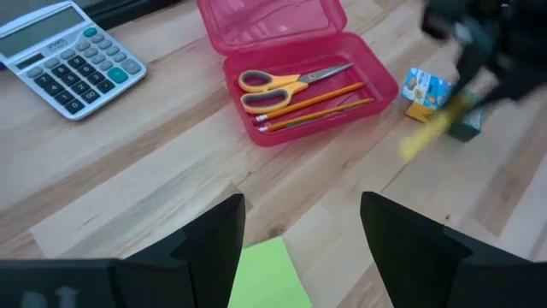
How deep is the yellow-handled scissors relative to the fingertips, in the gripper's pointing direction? 0.31 m
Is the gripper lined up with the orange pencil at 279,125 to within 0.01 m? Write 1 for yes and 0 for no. 0
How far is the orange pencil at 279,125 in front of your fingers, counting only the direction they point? 0.26 m
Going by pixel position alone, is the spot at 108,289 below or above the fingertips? below
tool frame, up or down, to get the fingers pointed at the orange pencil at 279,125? down
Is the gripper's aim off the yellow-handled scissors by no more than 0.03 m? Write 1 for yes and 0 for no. 1
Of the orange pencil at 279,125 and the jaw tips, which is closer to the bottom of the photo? the jaw tips
